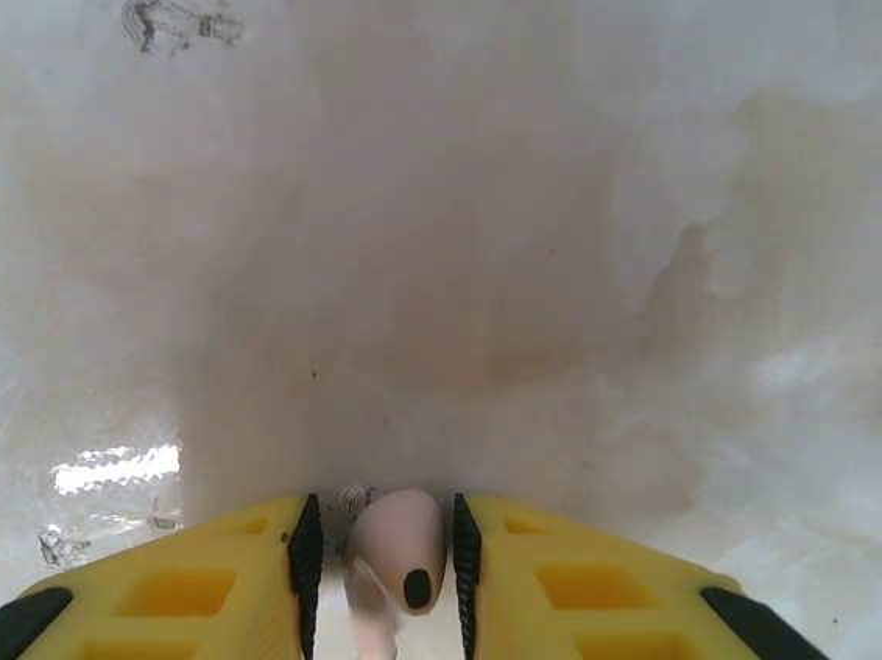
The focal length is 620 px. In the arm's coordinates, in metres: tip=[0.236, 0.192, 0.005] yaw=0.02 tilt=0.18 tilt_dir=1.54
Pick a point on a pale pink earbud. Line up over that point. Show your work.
Pale pink earbud: pixel (404, 539)
Where the gripper would land: (387, 524)
Error right in the picture ≈ 0.002 m
Error up in the picture ≈ 0.002 m
Picture right, in the arm's axes = (cos(yaw), sin(yaw)) = (cos(0.02), sin(0.02)) = (1.000, 0.020)
Picture up, in the arm's axes = (-sin(yaw), cos(yaw)) = (-0.020, 1.000)
Move = error right * picture right + error up * picture up = 0.002 * (1.000, 0.020) + 0.002 * (-0.020, 1.000) = (0.002, 0.002) m
New position = tip + move = (0.236, 0.192) + (0.002, 0.002) = (0.238, 0.194) m
Length of the move = sqrt(0.002^2 + 0.002^2) = 0.003 m
Lined up already (within 0.02 m)? 0.003 < 0.02, so yes
